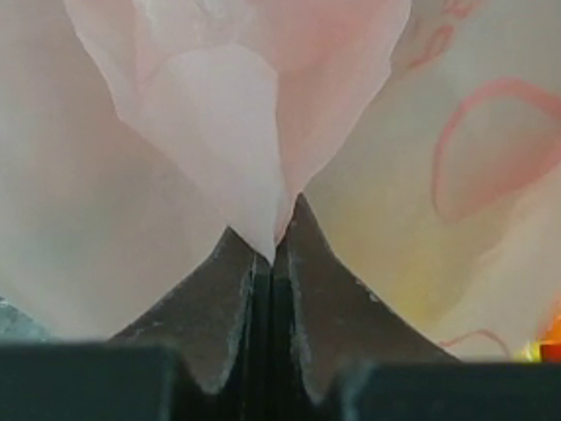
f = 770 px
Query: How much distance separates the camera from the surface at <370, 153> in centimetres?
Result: about 20.4 centimeters
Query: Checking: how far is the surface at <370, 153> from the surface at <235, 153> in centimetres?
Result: about 9.1 centimeters
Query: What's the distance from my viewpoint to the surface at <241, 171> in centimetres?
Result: about 11.8 centimeters
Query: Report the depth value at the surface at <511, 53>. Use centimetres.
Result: about 21.2 centimeters
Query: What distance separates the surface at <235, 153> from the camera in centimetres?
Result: about 11.9 centimeters
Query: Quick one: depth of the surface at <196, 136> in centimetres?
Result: about 12.2 centimeters
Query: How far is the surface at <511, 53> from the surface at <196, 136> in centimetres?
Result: about 12.4 centimeters
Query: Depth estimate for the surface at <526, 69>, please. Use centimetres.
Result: about 21.2 centimeters
